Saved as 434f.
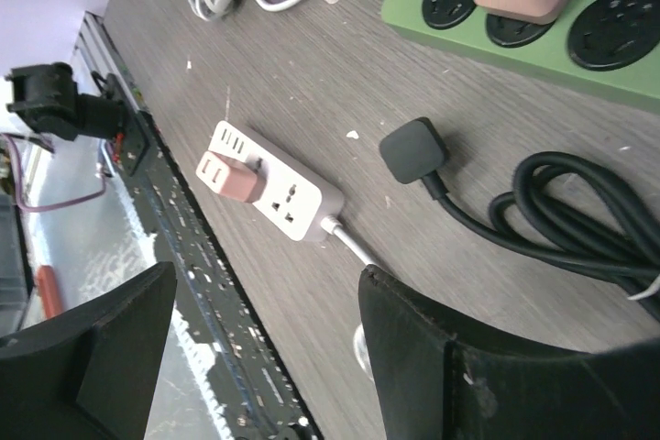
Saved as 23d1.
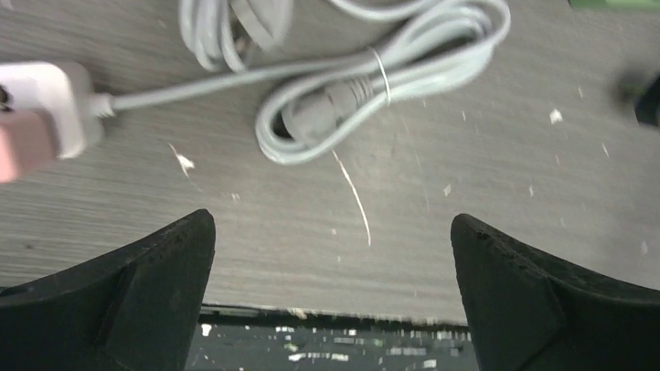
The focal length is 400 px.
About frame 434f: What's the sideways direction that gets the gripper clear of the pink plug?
right
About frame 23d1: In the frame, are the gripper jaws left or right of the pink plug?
right
